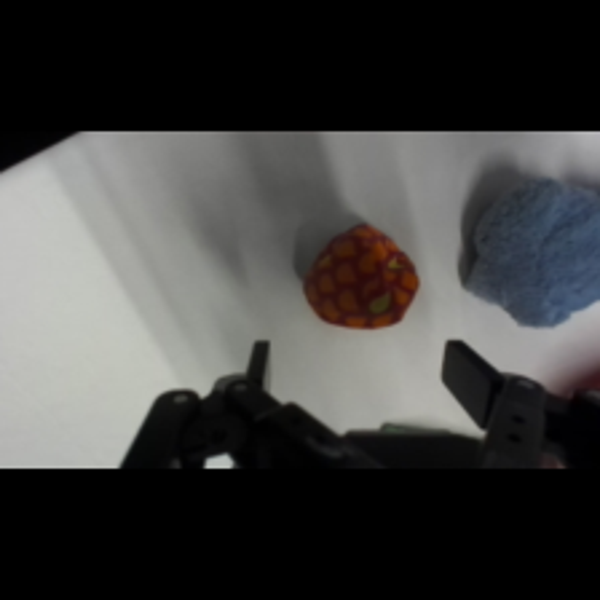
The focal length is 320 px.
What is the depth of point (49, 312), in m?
0.227
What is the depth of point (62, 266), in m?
0.216
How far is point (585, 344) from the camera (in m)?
0.244
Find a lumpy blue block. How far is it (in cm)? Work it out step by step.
Pixel: (539, 247)
Edge pixels: (533, 183), (533, 325)
Size in the image = 325 - 183 = 142 px
Real size ≈ 7.8 cm
Depth = focal length · real size / size in the image = 320 · 7.8 / 142 = 17.6 cm
